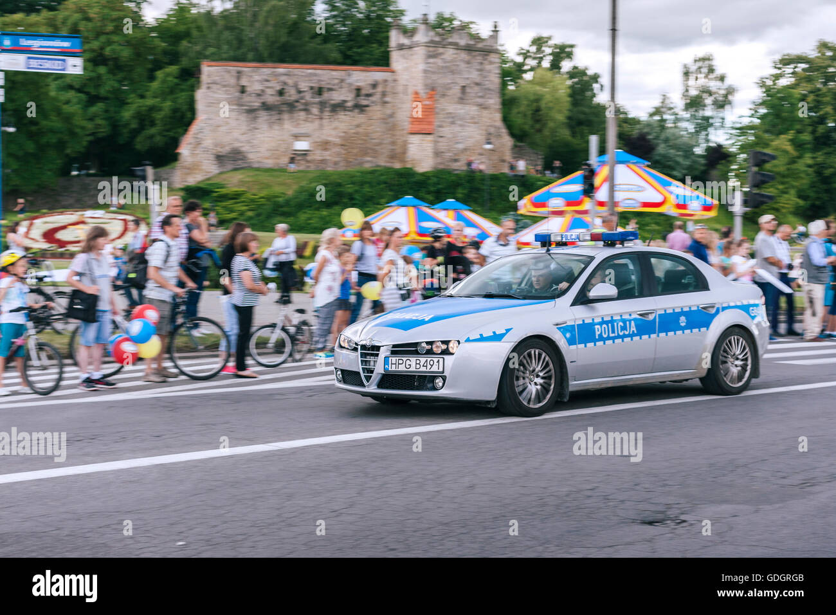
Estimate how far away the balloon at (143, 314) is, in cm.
1228.1
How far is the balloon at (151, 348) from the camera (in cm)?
1233.6
